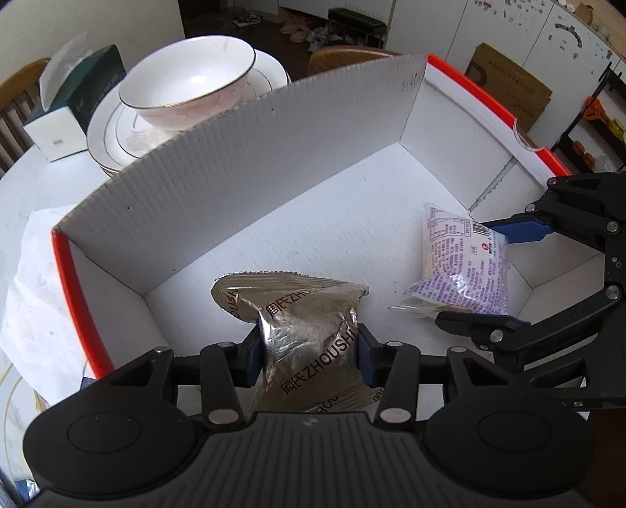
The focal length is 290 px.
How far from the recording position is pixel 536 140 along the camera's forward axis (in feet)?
3.796

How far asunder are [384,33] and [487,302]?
1.916 m

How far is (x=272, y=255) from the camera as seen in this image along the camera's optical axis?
216 millimetres

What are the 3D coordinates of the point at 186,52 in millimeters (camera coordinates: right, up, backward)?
(-114, 192, -202)

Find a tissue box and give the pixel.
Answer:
(67, 117)

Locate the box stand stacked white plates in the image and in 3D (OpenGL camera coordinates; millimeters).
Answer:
[106,137], at (-191, 116, -208)

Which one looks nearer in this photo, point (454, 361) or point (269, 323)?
point (454, 361)

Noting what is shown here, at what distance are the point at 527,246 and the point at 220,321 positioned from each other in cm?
25.5

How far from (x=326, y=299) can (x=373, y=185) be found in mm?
143

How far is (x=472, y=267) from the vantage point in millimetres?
143

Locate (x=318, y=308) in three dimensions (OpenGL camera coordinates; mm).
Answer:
(4, -23, -138)

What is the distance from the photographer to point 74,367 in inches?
6.67

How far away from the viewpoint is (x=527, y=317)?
0.193m

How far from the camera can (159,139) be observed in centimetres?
21.1

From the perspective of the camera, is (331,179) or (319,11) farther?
(319,11)

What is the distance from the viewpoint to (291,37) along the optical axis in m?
1.649

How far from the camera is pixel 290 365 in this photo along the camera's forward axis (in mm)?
127

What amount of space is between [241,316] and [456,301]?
113 mm

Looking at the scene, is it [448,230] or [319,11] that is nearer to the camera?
[448,230]
